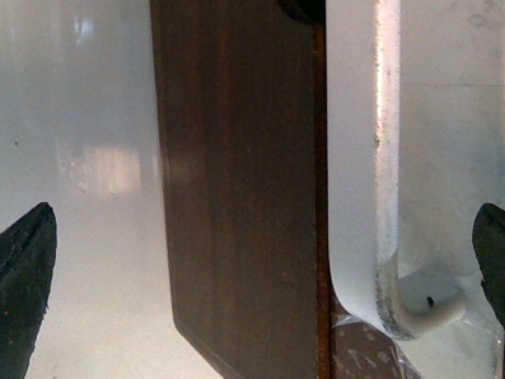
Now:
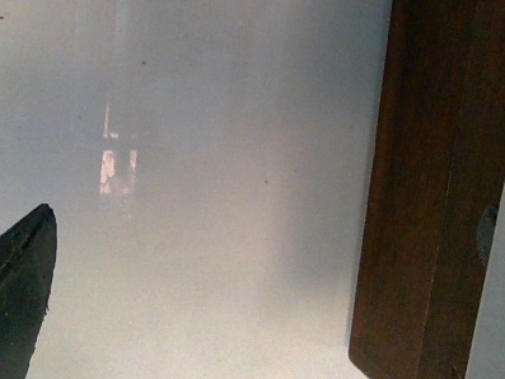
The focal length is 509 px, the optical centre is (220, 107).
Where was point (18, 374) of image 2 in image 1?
on the gripper
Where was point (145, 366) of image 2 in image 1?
out of view
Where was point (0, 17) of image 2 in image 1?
out of view
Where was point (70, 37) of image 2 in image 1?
out of view
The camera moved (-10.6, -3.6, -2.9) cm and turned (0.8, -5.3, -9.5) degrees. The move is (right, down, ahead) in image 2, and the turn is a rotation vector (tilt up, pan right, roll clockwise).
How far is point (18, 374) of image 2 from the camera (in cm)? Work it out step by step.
Same point in image 1: it moves with the camera, so can't triangulate
Depth ≈ 8.7 cm
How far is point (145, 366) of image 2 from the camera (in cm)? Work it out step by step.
Same point in image 1: out of view, so can't triangulate
Depth ≈ 23.3 cm
